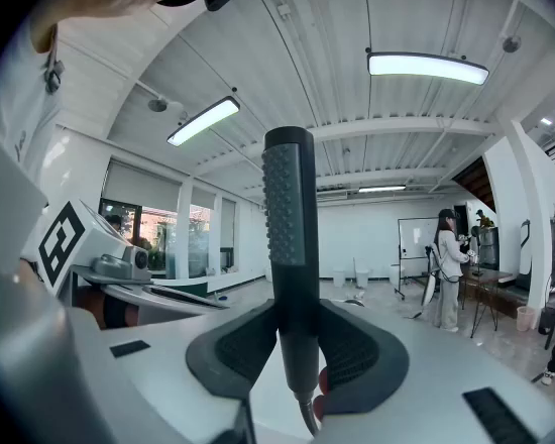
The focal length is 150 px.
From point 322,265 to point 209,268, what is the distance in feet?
11.123

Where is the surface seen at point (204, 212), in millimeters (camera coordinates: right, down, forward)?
(-1836, -244, 3691)

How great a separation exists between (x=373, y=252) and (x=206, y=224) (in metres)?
4.852

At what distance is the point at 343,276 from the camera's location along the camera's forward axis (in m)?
3.824

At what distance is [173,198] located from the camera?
2.957 meters

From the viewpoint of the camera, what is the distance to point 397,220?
3845mm

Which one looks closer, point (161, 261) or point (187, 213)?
point (161, 261)

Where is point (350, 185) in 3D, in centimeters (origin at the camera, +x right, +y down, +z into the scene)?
(205.1, -106.6, 393.7)

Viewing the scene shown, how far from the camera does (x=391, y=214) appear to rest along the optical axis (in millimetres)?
3951

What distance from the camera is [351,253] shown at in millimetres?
4364

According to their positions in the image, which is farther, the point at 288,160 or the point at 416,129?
the point at 416,129

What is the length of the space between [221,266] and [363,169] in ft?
14.667

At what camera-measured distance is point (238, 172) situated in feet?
11.317

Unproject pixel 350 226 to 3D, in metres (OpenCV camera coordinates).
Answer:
(2.324, 0.138, 4.485)

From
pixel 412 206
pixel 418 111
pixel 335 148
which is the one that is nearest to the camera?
pixel 418 111

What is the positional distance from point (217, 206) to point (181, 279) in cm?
198.7

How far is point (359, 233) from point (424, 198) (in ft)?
8.050

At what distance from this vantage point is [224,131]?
210.8 centimetres

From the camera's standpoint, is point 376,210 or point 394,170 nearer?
point 394,170

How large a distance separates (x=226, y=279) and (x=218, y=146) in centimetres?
320.6

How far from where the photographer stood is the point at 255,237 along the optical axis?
5.243 m

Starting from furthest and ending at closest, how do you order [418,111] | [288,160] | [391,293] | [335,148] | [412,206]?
[412,206] → [391,293] → [335,148] → [418,111] → [288,160]

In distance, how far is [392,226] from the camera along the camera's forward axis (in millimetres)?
3901
